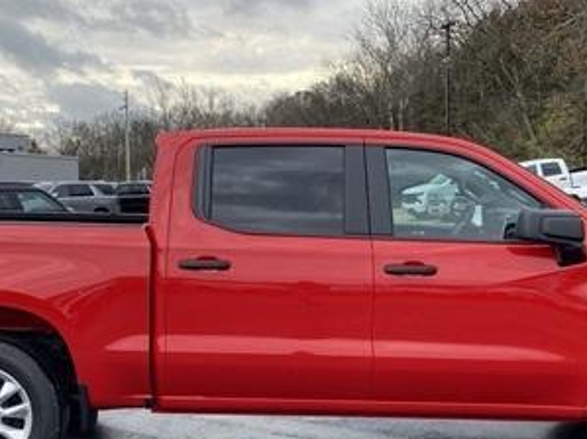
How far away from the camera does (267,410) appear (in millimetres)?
4901

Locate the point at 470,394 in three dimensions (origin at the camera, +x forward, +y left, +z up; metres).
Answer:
(4.75, -0.91, -0.90)

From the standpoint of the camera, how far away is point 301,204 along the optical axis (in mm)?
4891

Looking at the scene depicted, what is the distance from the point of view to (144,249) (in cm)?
482

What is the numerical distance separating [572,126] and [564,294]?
4712 cm

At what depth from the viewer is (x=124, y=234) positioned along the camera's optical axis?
4.90 meters

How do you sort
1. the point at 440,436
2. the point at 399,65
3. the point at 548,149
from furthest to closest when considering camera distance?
the point at 399,65
the point at 548,149
the point at 440,436

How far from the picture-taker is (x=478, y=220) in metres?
4.85

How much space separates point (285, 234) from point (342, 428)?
6.90 ft

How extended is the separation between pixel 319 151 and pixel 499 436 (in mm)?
2439

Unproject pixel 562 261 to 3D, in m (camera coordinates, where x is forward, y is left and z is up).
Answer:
(4.70, -1.36, -0.21)

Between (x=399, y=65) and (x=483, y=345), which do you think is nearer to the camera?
(x=483, y=345)

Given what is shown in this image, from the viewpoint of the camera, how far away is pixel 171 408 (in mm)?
4892

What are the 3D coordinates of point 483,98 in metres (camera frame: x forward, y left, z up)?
(60.34, -12.30, 7.78)

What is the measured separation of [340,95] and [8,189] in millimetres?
56744

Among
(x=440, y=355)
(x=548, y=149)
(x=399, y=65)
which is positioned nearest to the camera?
(x=440, y=355)

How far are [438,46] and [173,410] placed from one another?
199 feet

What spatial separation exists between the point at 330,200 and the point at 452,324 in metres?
0.90

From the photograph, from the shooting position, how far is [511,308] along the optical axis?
4.69 metres

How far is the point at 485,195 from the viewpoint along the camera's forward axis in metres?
4.88

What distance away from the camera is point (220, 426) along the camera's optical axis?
21.1ft

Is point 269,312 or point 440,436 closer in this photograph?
point 269,312

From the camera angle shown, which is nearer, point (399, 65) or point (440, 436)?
point (440, 436)
